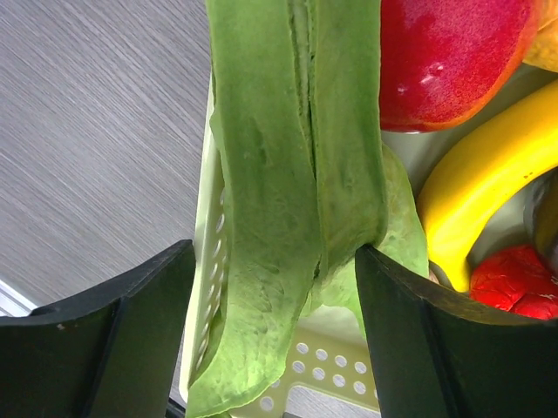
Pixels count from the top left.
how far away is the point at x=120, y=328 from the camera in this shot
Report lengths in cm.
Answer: ~7.9 cm.
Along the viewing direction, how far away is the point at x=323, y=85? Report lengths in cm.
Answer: ~10.2 cm.
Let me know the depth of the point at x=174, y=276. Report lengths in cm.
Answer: ~12.0 cm.
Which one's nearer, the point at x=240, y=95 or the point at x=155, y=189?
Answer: The point at x=240, y=95.
